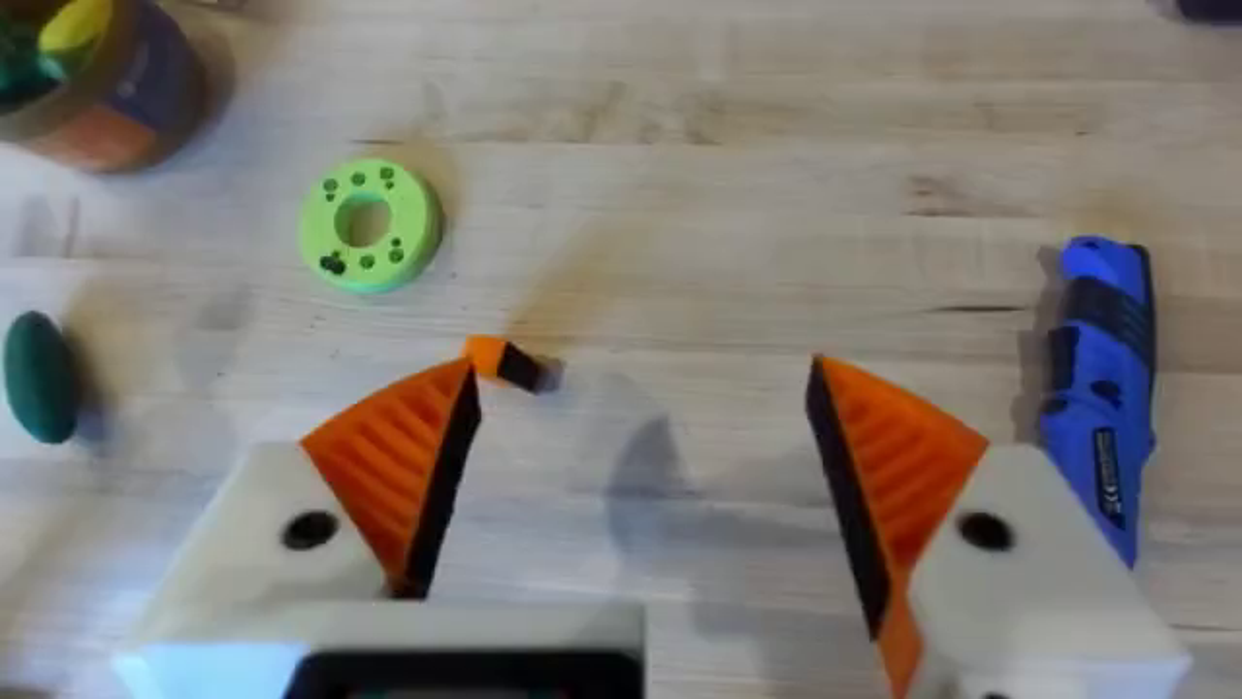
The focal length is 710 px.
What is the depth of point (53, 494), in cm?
45.9
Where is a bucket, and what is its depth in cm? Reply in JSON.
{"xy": [119, 115], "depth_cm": 43.9}
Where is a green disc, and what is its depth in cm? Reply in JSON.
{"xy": [369, 268], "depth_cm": 45.5}
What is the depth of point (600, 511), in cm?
42.4
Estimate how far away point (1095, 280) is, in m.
0.39
